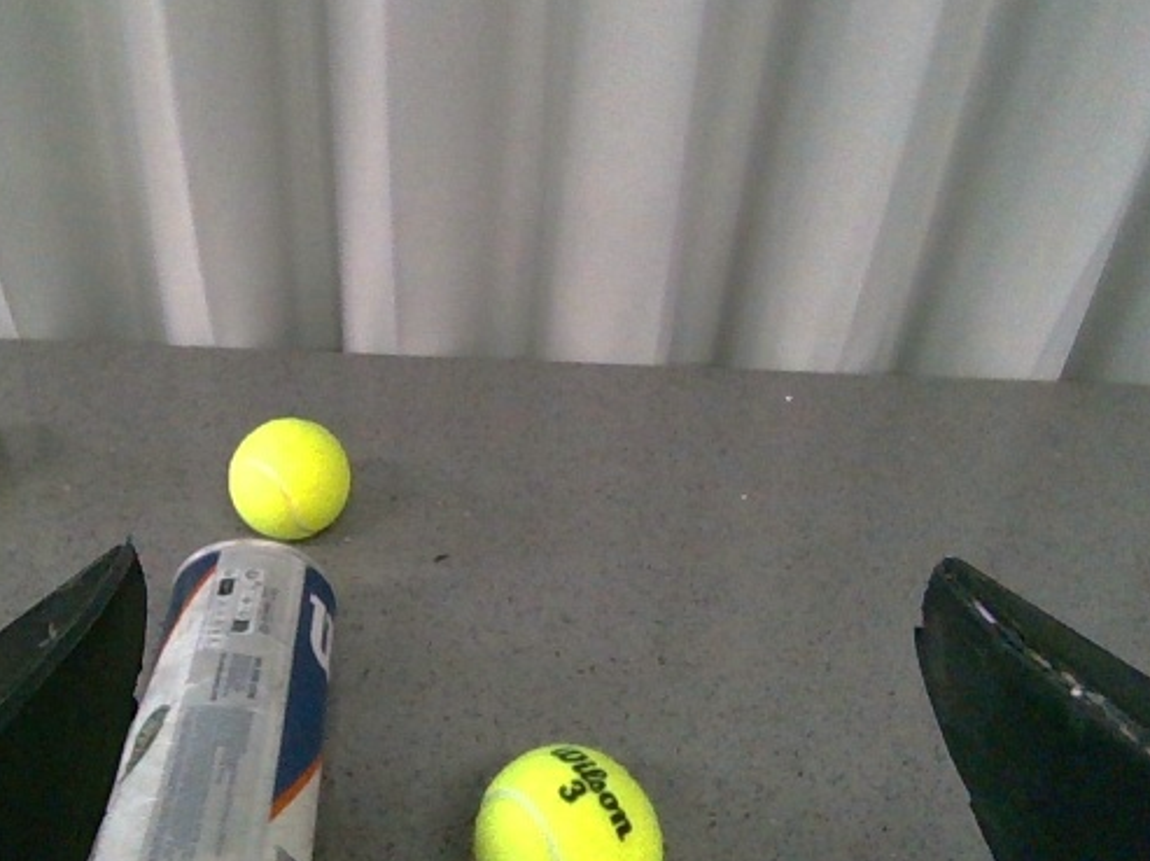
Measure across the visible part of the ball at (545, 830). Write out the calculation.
Real size ≈ 6.6 cm
Opposite edges: (474, 830), (661, 830)
Size in the image = 661 − 474 = 187 px
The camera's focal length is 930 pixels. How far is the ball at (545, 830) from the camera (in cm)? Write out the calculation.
Distance from the camera = focal length × real size / size in the image = 930 × 6.6 / 187 = 32.8 cm
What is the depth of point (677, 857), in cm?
36.1
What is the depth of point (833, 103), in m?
0.621
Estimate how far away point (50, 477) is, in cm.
57.4
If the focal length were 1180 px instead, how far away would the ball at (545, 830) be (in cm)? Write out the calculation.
Distance from the camera = focal length × real size / size in the image = 1180 × 6.6 / 187 = 41.6 cm
